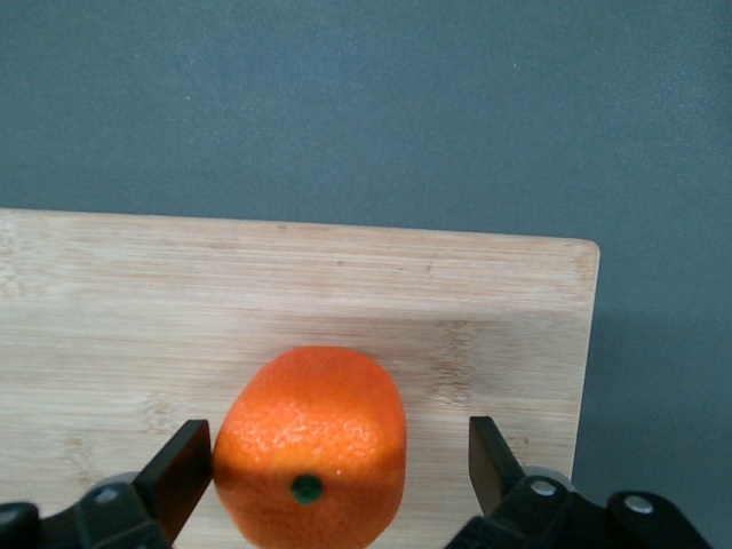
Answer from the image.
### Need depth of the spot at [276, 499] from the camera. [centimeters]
13

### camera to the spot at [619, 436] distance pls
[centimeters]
20

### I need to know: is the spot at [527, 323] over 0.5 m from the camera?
No

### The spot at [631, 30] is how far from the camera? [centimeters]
18

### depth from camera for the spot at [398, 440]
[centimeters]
14

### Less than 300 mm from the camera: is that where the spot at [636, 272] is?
Yes

